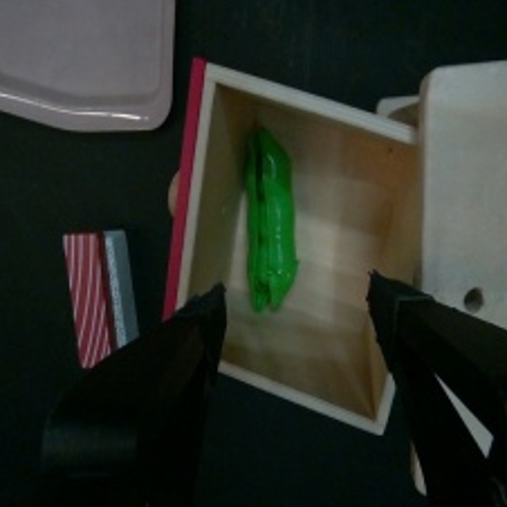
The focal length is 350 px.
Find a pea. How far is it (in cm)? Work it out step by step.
Location: (268, 216)
Edge pixels: (247, 220), (294, 218)
Apparent size = √((294 − 247)² + (220 − 218)²) = 47 px
True size ≈ 3.2 cm
Distance = focal length × true size / apparent size = 350 × 3.2 / 47 = 23.8 cm
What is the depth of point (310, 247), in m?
0.26
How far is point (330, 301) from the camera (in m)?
0.26
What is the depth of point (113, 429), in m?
0.07
